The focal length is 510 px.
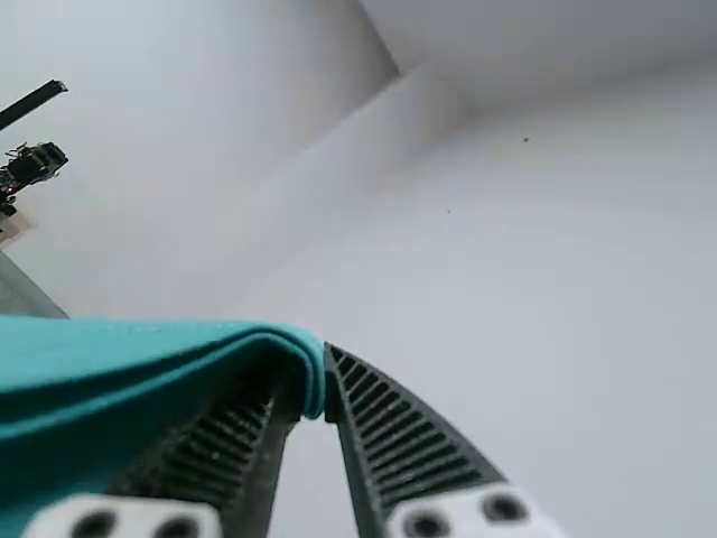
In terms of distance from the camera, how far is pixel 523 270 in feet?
1.889

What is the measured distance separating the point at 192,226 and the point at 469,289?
0.852m

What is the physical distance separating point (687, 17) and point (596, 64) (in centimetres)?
16.7

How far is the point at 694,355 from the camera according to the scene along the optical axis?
0.366 m

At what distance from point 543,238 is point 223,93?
2.915 ft

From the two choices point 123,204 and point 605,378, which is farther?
point 123,204

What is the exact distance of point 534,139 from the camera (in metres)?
0.872

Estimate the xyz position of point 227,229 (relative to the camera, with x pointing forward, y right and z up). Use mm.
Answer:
(1221, -298, 79)

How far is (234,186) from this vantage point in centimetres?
126.8

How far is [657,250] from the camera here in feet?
1.563

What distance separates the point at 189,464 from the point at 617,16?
0.897m

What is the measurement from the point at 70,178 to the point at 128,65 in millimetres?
289

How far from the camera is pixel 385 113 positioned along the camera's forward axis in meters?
1.237

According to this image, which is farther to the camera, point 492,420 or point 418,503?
point 492,420

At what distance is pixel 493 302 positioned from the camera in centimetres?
56.1

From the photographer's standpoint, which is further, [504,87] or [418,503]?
[504,87]

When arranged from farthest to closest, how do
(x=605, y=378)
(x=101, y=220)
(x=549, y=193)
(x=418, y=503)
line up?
(x=101, y=220), (x=549, y=193), (x=605, y=378), (x=418, y=503)

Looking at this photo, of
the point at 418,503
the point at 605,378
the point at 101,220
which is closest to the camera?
the point at 418,503

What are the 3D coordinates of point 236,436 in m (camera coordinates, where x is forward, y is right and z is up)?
(0.093, -0.021, -0.032)

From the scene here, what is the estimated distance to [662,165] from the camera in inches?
23.08

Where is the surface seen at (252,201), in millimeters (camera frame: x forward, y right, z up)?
(1220, -239, 146)

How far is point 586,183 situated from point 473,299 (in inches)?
8.86

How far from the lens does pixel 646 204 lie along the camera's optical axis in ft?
1.787
